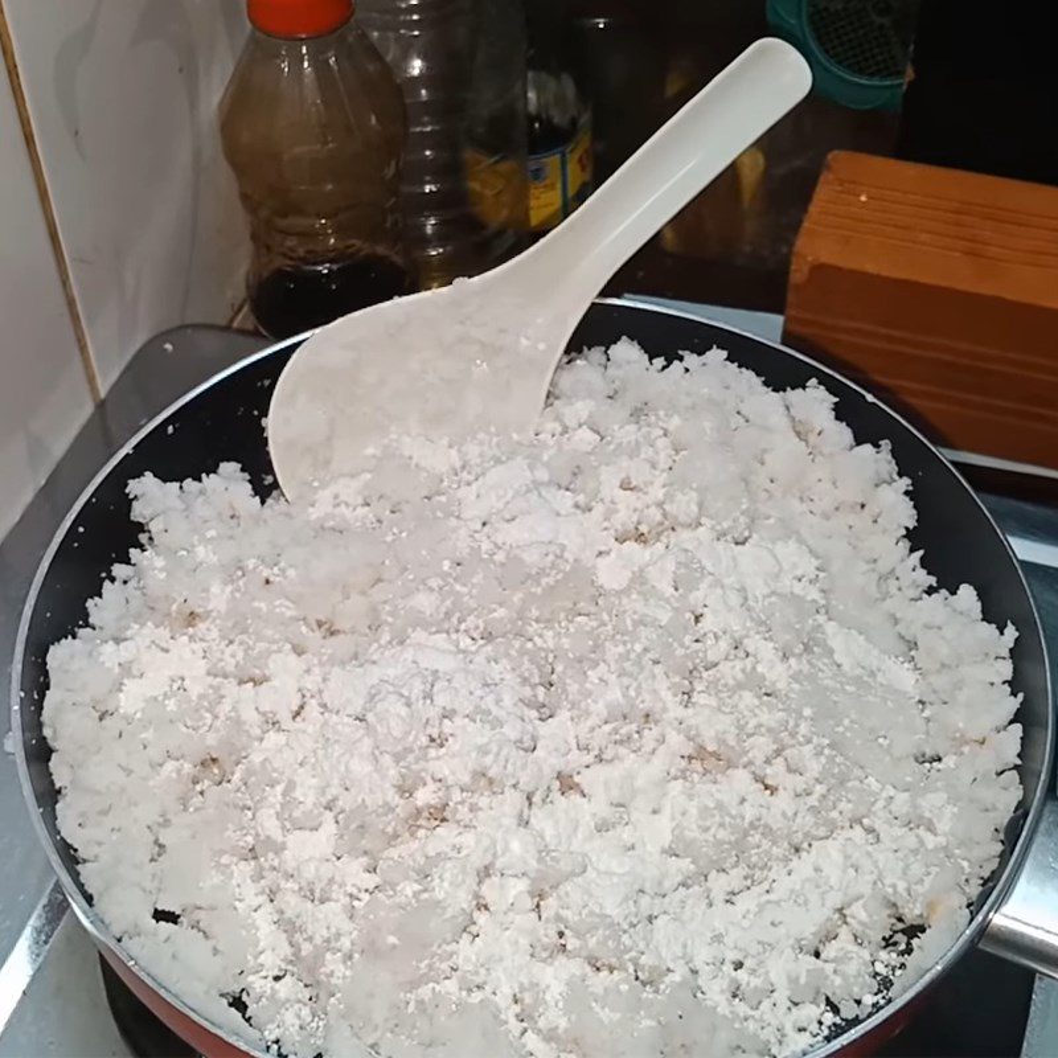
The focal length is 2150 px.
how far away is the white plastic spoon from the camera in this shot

0.602 meters from the camera.

